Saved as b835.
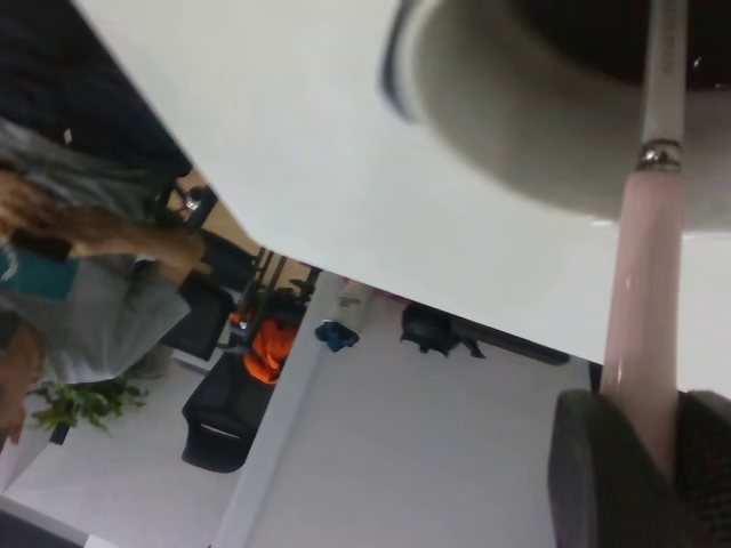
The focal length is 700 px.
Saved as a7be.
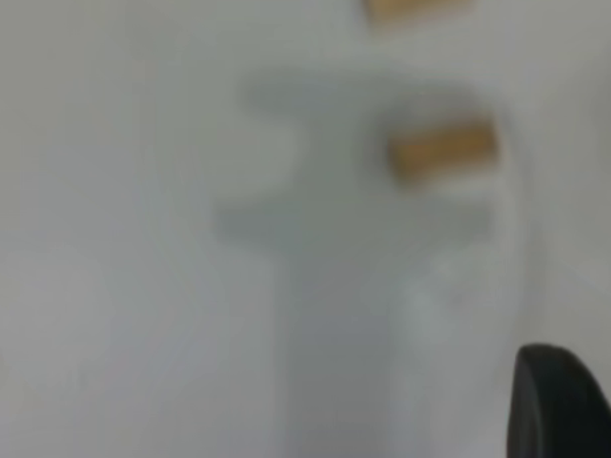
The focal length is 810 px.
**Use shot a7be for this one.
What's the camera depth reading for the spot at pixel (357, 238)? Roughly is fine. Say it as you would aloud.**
fifty-one centimetres

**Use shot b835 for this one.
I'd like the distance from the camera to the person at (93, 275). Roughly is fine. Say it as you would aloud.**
one hundred thirty-six centimetres

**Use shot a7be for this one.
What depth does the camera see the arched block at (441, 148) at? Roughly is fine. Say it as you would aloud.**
forty-seven centimetres

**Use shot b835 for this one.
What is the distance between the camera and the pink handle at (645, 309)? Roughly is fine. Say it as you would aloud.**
twelve centimetres

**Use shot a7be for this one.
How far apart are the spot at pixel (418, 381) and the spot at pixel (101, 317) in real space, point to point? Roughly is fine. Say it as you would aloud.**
twenty-one centimetres

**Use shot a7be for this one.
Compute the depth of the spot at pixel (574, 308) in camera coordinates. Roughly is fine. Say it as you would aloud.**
fifty centimetres

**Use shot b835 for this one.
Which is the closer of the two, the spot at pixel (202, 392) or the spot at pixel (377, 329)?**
the spot at pixel (377, 329)

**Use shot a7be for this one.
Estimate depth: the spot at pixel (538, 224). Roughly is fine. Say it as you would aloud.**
fifty centimetres

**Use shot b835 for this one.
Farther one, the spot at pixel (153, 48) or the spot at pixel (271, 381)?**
the spot at pixel (271, 381)

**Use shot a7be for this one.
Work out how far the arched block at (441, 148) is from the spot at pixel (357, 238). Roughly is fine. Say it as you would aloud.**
eight centimetres

